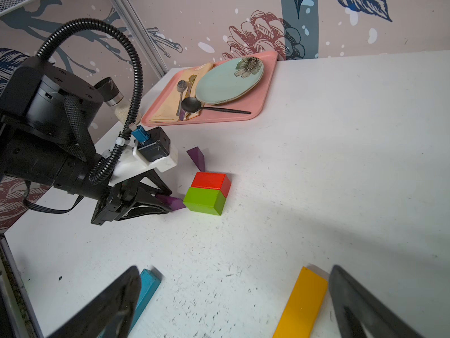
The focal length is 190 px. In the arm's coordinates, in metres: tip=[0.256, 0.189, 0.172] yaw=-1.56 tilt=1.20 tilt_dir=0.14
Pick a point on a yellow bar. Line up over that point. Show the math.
Yellow bar: at (297, 322)
Going straight down, the gripper lands at: (278, 313)
Gap right in the picture ≈ 0.019 m
Gap up in the picture ≈ -0.008 m
Picture right, in the arm's axes = (cos(yaw), sin(yaw)) = (cos(-1.56), sin(-1.56)) = (0.011, -1.000)
Picture up, in the arm's axes = (-sin(yaw), cos(yaw)) = (1.000, 0.011)
Move = gap right × picture right + gap up × picture up = 0.019 × (0.011, -1.000) + (-0.008) × (1.000, 0.011) = (-0.008, -0.019) m
New position = tip + move = (0.256, 0.189) + (-0.008, -0.019) = (0.248, 0.170) m
Distance to move = √((-0.008)² + (-0.019)²) = 0.021 m
Lined up to begin with (within 0.02 m)? 0.021 ≥ 0.02, so no
